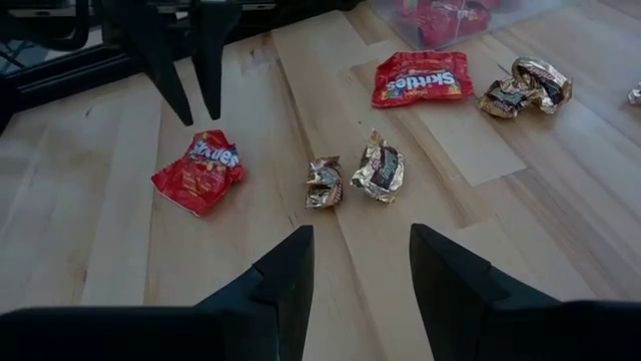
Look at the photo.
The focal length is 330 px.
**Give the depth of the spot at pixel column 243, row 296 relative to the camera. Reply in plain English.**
Estimated at 62 mm.

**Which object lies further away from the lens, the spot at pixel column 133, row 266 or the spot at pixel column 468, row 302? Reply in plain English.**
The spot at pixel column 133, row 266 is more distant.

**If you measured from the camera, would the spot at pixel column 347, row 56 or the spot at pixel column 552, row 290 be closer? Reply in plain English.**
Pretty sure it's the spot at pixel column 552, row 290.

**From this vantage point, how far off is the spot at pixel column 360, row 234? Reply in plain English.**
Maybe 213 mm.

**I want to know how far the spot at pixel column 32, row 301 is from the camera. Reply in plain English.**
Close to 227 mm.

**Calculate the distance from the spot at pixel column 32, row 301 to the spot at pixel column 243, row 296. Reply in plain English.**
The distance is about 260 mm.

